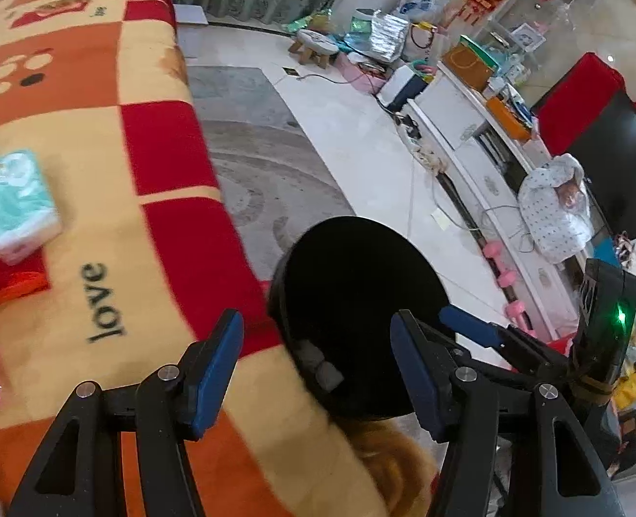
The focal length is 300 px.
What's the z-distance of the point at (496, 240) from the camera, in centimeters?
In camera coordinates, the point at (496, 240) has a depth of 130.9 cm.
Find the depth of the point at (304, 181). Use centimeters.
The estimated depth of the point at (304, 181) from the camera is 99.7 cm.
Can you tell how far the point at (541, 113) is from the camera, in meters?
The point at (541, 113) has a depth from the camera of 1.156 m.
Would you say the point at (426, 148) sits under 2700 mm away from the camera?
yes
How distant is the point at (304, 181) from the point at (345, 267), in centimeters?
The actual distance between the point at (345, 267) and the point at (304, 181) is close to 70.4 cm.
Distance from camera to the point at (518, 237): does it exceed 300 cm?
no
